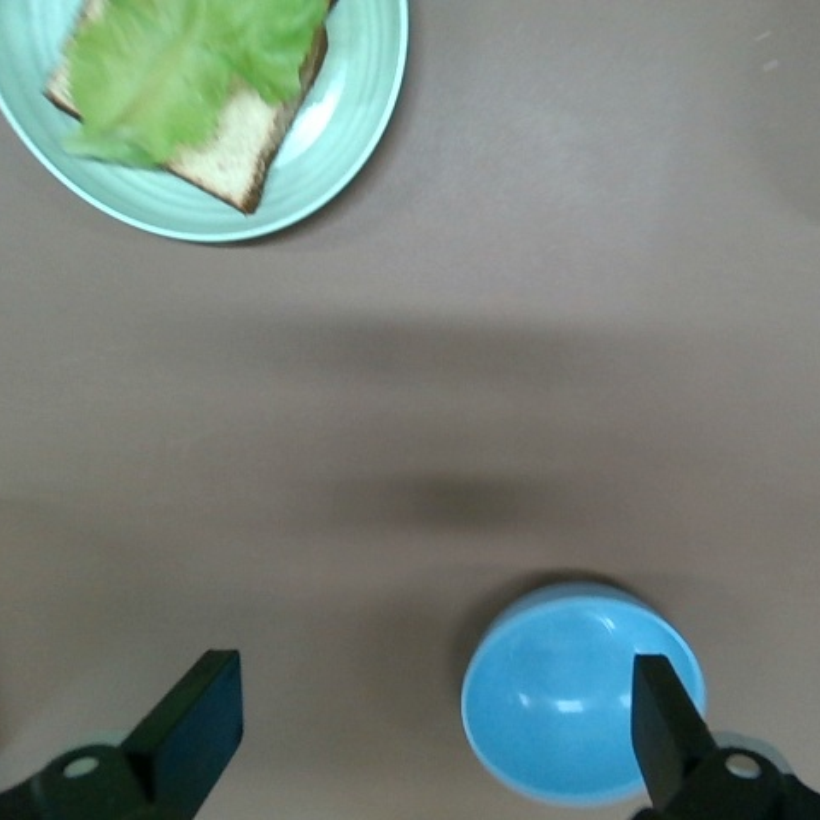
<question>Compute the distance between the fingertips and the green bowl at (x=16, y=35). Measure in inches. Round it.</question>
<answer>Approx. 14 inches</answer>
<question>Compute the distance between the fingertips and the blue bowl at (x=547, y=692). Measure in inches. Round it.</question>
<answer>Approx. 11 inches</answer>
